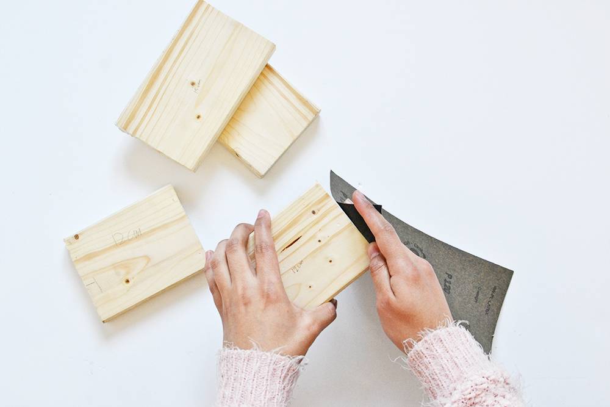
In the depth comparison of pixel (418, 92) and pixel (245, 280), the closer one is pixel (245, 280).
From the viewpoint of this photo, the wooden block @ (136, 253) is 28.5 inches away.
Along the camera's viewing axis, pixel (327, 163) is 29.6 inches out.
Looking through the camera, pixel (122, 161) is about 29.6 inches away.
